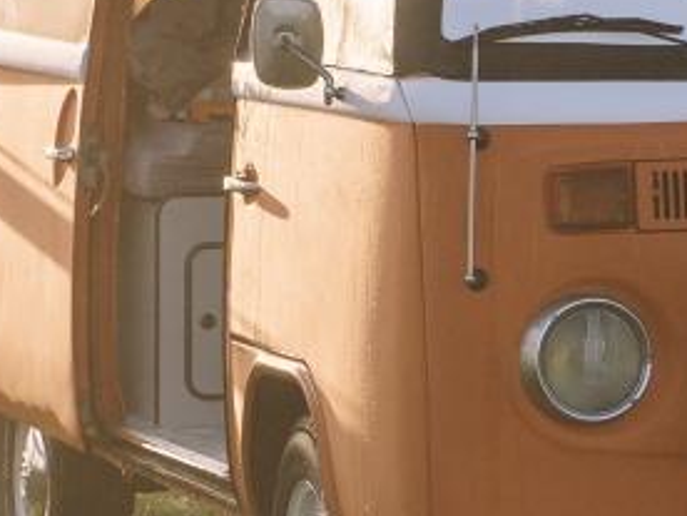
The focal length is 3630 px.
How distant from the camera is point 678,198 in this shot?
652 cm

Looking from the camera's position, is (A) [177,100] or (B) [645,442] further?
(A) [177,100]

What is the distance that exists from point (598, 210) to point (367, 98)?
1.68ft

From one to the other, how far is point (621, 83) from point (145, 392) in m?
2.18

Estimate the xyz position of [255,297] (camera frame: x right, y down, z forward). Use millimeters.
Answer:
(-179, 81, 7364)

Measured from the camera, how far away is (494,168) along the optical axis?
254 inches

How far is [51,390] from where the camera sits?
8459 mm

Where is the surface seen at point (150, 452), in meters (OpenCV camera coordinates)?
(-0.43, 0.43, 8.10)

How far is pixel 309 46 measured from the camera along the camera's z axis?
684 cm

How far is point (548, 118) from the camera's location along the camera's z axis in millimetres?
6478

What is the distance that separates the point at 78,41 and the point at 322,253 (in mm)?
1539

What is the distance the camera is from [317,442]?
22.9ft

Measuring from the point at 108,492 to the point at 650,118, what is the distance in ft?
9.34

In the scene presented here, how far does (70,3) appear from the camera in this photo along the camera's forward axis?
8.38m

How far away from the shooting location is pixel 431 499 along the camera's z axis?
21.5ft

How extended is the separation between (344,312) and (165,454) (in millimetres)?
1314

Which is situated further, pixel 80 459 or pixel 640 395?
pixel 80 459

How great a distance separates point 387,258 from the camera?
6.61 meters

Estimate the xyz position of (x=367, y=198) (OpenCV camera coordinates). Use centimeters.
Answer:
(4, -11, 671)

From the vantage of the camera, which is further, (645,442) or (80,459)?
(80,459)

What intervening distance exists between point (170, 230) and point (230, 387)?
84 centimetres
